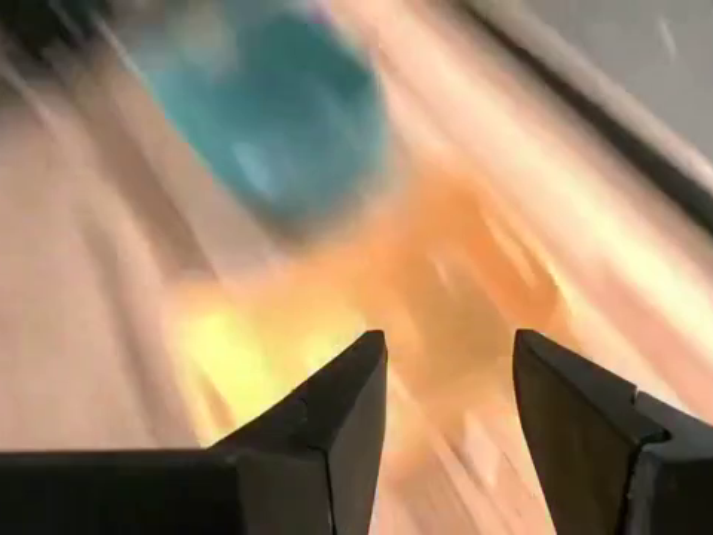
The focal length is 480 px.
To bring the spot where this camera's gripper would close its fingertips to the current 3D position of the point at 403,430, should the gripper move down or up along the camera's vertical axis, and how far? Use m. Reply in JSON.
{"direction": "down", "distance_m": 0.086}

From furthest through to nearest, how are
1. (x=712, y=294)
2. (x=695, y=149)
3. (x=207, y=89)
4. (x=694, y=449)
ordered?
(x=207, y=89) → (x=695, y=149) → (x=712, y=294) → (x=694, y=449)

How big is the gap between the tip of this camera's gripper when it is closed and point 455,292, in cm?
23.4

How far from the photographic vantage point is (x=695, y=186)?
0.316 meters

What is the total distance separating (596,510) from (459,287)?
276 mm

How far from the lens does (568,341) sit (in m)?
0.304

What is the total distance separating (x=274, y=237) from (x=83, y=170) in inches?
8.73

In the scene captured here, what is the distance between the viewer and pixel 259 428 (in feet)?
0.207

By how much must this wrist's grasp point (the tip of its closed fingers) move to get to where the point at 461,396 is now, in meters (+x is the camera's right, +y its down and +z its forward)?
(0.045, 0.065, 0.199)

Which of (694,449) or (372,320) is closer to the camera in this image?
(694,449)

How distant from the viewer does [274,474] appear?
0.134ft

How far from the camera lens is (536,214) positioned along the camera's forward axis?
34.8 centimetres

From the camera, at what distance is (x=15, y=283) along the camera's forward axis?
444mm

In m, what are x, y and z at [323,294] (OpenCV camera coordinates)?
(-0.023, 0.020, 0.362)

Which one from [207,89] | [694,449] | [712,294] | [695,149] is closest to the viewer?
[694,449]

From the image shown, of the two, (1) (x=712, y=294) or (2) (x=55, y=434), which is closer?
(1) (x=712, y=294)

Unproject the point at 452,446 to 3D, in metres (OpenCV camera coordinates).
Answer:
(0.061, 0.113, 0.296)

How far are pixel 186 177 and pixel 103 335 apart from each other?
15.1 cm

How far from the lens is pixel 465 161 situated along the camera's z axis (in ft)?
1.259

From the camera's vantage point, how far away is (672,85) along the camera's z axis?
0.384 m

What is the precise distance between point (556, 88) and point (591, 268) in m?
0.170

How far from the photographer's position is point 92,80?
0.542 m

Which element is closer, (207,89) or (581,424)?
(581,424)

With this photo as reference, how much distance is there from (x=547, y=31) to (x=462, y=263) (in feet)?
0.767

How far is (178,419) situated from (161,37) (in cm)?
41.3

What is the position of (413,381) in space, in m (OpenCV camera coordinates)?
(0.039, 0.076, 0.317)

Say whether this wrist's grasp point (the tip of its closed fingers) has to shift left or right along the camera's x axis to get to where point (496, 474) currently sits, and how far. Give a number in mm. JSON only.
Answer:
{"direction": "right", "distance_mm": 62}
